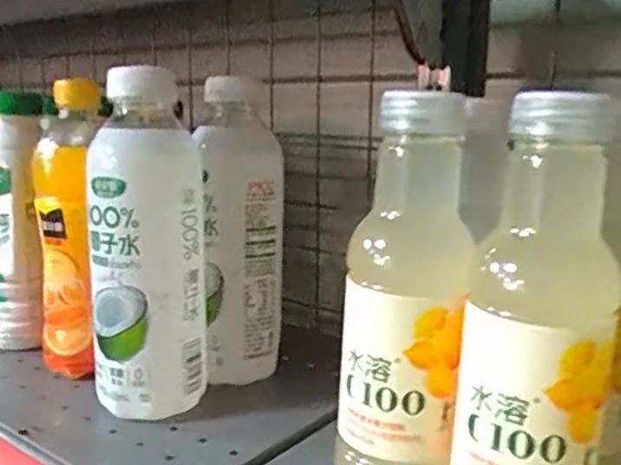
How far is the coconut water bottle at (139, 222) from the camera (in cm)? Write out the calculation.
Edges: (141, 65), (150, 421)
True size ≈ 21.9 cm
Apparent size = √((150 - 141)² + (421 - 65)²) = 356 px
Focal length ≈ 640 px
Distance = focal length · true size / apparent size = 640 · 21.9 / 356 = 39.4 cm
